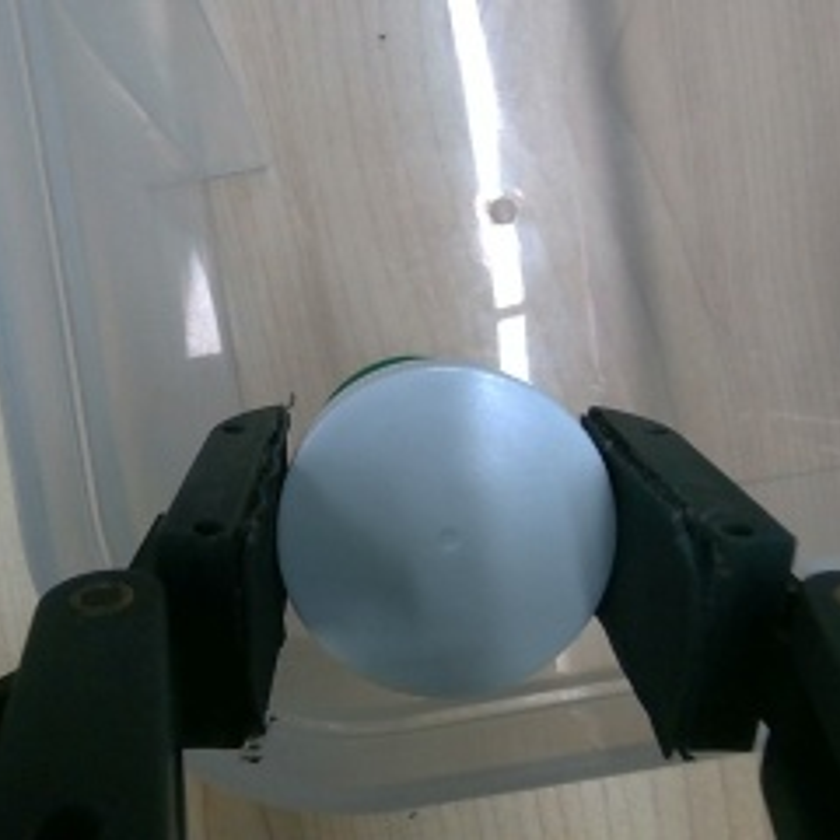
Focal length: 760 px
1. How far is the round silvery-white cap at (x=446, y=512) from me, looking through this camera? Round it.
It's about 0.09 m away.
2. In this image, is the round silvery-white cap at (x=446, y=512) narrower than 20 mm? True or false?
false
